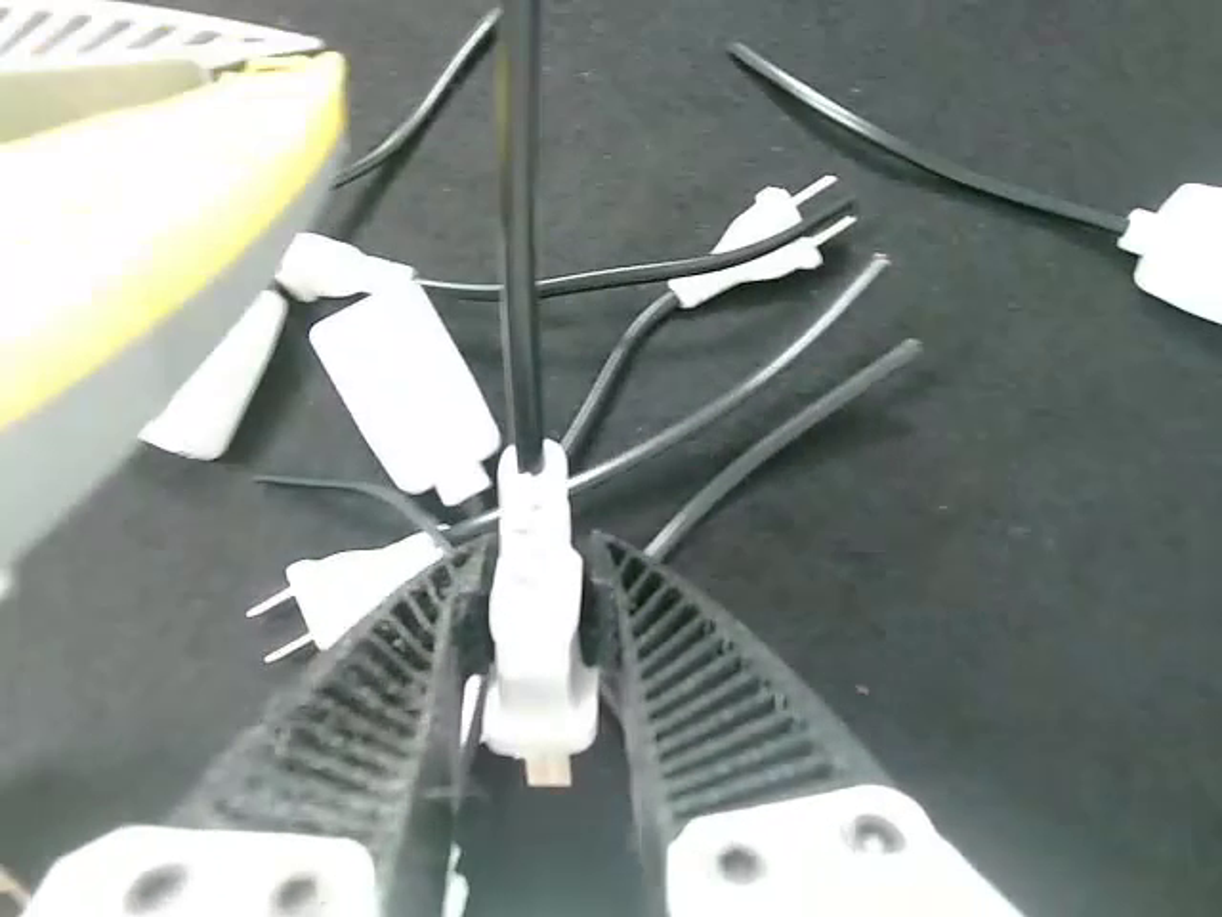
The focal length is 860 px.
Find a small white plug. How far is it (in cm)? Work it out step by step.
Position in the image: (541, 711)
Endpoints: (489, 613), (579, 613)
Size in the image = 579 - 489 = 90 px
Actual size: about 1.2 cm
Distance = focal length * actual size / size in the image = 860 * 1.2 / 90 = 11.5 cm
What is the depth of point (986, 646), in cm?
21.3
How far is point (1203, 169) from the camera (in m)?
0.252
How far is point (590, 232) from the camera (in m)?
0.252
